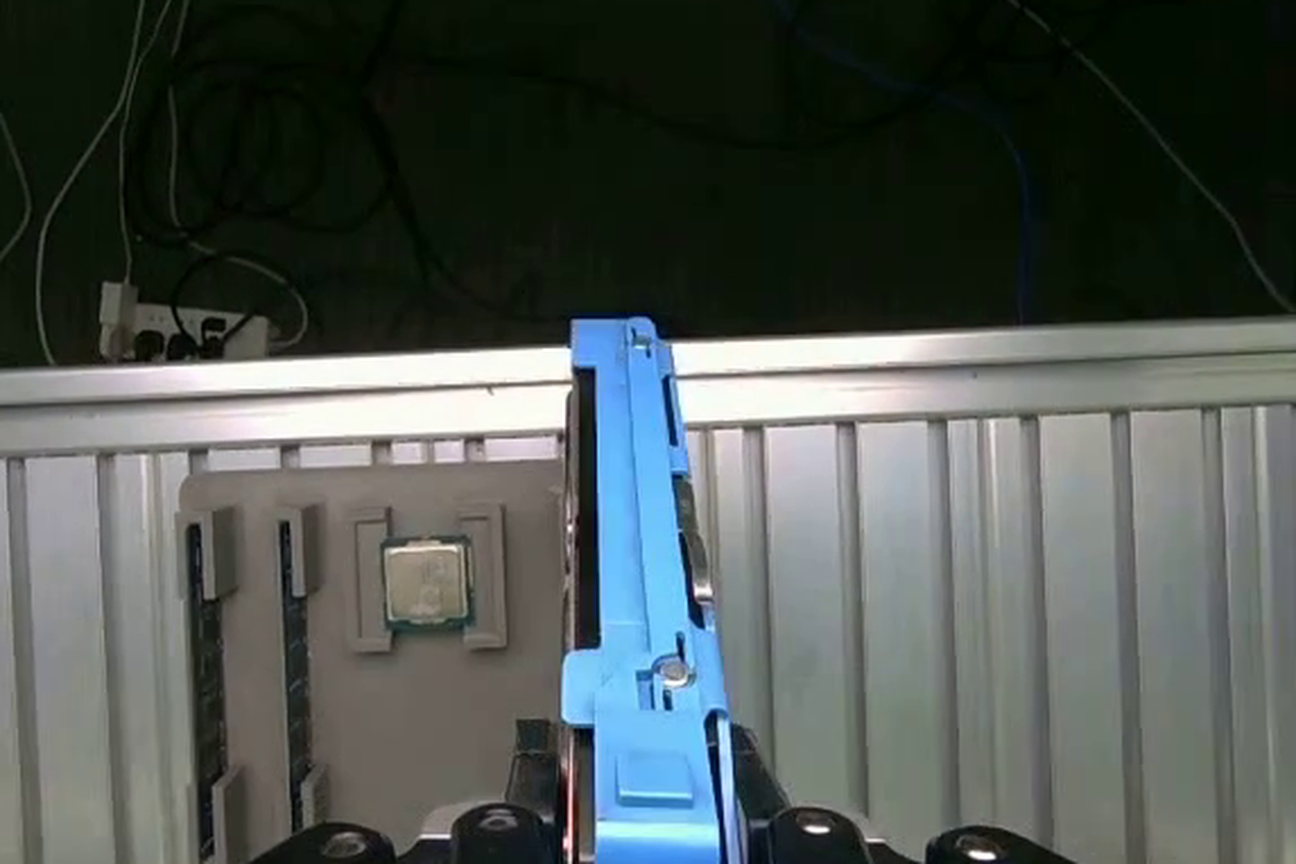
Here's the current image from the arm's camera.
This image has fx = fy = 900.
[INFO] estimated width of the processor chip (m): 0.03
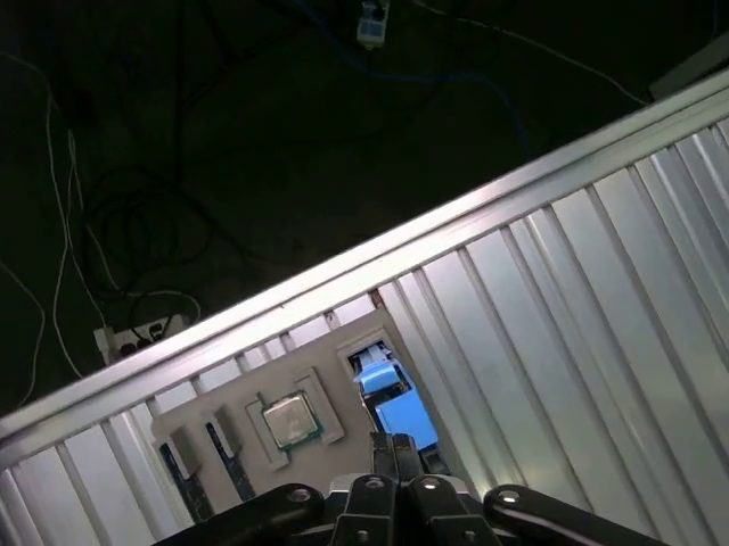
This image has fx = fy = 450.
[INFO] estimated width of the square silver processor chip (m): 0.03
